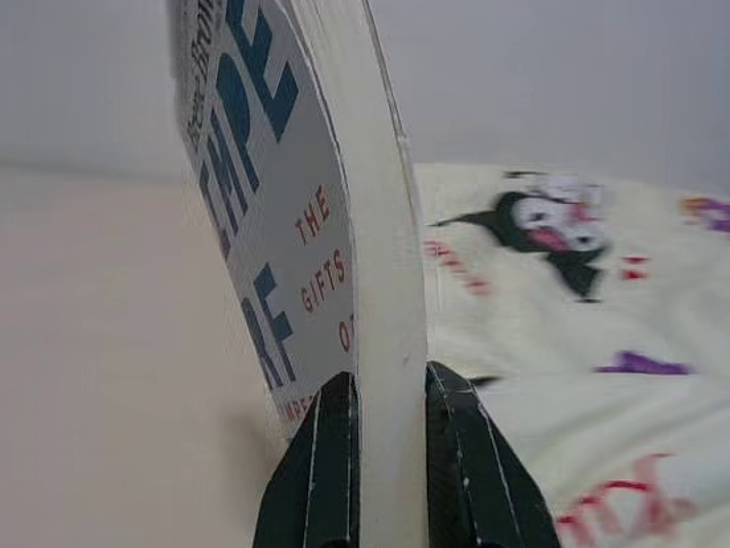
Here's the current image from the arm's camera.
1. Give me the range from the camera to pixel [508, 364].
0.412 m
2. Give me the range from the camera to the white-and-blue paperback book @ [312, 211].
0.120 m
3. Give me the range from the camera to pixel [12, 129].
0.869 m
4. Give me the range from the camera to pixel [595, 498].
0.260 m
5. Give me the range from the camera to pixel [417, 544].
0.080 m
